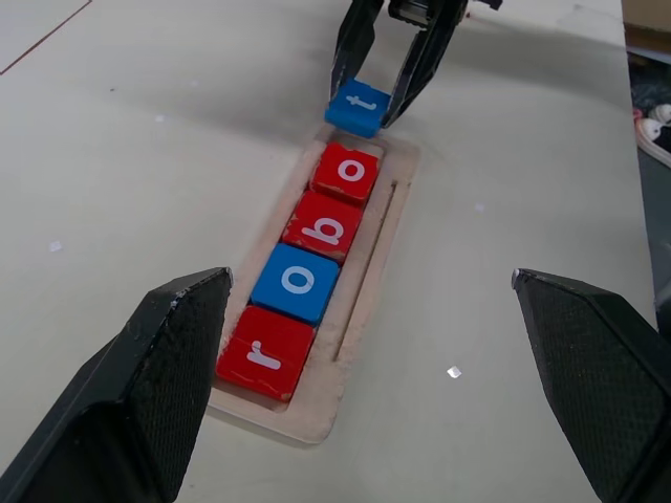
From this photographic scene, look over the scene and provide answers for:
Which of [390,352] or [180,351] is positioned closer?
[180,351]

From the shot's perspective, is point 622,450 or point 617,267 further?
point 617,267

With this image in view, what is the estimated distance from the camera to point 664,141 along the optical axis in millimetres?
1249

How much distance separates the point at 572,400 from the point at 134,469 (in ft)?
0.25

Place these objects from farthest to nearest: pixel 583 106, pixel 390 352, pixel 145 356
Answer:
pixel 583 106 > pixel 390 352 > pixel 145 356

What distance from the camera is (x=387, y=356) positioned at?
17.9cm

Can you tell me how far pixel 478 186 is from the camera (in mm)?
237

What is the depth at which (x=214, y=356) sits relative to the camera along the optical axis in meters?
0.09

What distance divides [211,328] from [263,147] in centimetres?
16.3

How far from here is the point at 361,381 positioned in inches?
6.77

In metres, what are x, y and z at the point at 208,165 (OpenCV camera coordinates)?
(-0.068, -0.047, 0.221)

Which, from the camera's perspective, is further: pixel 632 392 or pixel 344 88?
pixel 344 88

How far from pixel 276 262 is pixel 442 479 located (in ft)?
0.36

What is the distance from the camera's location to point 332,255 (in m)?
0.19

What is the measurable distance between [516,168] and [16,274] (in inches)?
10.42

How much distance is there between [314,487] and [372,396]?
41mm

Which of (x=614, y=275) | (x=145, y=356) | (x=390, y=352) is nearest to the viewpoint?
(x=145, y=356)

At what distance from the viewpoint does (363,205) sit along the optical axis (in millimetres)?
211

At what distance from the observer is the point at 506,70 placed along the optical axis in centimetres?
29.8

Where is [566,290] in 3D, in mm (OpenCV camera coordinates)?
(46, 8, 82)

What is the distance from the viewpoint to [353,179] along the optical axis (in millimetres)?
213

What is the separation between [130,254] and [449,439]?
0.527 feet

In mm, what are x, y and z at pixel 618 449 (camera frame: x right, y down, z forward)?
(45, 31, 65)
